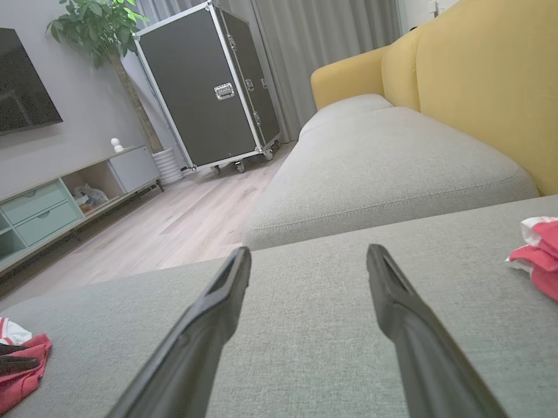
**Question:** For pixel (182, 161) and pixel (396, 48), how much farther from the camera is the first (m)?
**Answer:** ~2.222 m

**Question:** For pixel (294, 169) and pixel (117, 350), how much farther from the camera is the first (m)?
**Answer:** ~0.499 m

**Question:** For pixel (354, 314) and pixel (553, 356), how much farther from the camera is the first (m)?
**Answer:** ~0.075 m

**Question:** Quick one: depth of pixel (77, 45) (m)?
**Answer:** ~2.871 m

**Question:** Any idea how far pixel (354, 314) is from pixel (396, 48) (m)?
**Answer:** ~1.842 m

